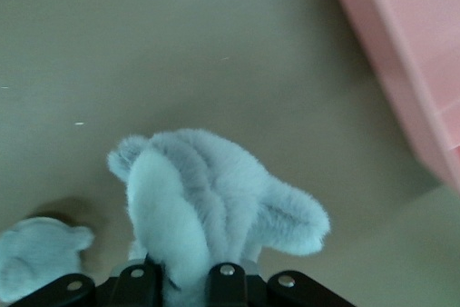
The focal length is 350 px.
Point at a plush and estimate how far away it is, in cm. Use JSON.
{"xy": [206, 204], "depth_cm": 13.2}
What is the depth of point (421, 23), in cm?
35.4
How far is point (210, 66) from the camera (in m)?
0.36
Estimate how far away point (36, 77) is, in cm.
36.5
